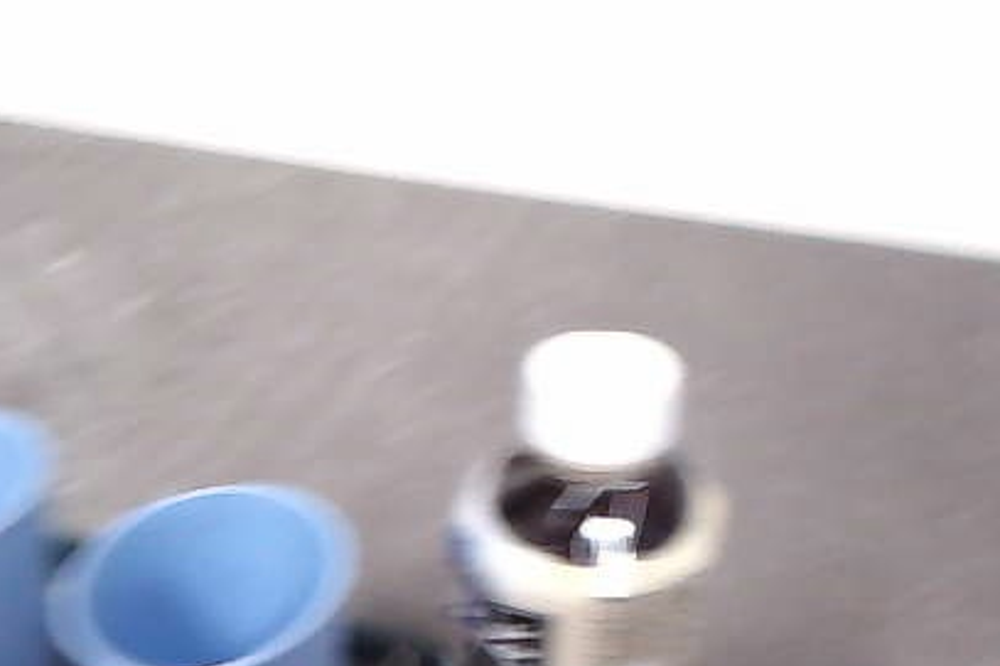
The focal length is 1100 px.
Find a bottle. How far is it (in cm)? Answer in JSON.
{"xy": [585, 532], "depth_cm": 24.4}
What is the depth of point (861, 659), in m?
0.438
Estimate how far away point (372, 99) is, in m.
0.797
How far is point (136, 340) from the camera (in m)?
0.645
